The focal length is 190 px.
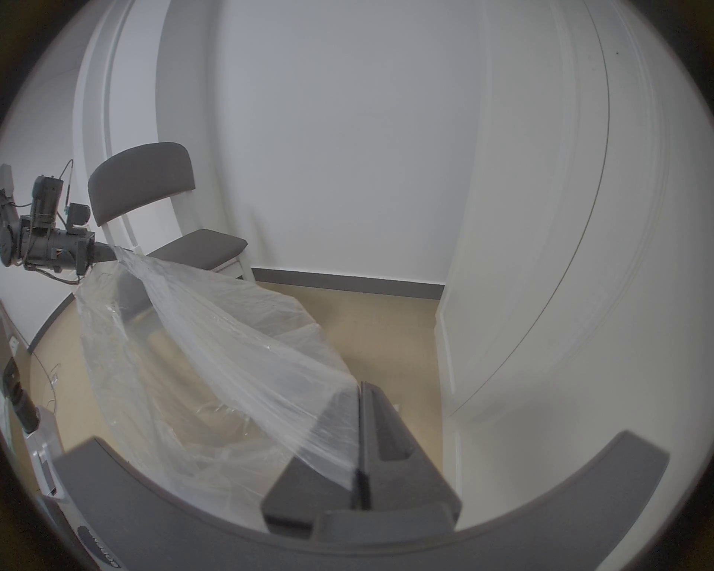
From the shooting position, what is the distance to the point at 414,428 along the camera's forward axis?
470mm

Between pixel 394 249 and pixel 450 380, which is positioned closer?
pixel 450 380

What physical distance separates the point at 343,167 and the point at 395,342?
2.319ft

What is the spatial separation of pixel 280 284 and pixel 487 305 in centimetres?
99.8

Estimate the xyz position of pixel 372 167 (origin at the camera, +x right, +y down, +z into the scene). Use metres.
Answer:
(0.053, -0.435, 0.637)

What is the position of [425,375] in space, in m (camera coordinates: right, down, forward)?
(0.235, 0.312, 0.610)

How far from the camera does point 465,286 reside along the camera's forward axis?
446 millimetres

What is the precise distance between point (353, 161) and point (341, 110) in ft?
0.64

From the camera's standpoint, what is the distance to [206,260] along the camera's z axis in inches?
14.96

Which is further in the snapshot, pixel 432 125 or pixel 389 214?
pixel 389 214

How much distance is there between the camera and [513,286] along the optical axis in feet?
0.82

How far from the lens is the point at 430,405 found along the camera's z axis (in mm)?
522

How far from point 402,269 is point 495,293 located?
577 millimetres

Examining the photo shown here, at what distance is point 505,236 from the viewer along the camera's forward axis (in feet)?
0.90

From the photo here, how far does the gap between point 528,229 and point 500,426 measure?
29.4 cm

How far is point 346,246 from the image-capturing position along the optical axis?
0.85 m

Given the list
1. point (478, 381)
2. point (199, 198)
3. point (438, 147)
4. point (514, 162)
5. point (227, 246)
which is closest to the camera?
point (514, 162)

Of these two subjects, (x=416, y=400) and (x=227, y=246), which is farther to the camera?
(x=416, y=400)

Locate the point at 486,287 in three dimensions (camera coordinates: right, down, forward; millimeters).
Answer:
(254, 2, 338)

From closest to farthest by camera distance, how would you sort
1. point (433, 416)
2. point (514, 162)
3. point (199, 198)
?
point (514, 162), point (433, 416), point (199, 198)

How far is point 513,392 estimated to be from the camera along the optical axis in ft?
0.67

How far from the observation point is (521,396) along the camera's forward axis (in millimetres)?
183

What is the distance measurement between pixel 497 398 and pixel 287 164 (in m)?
0.95
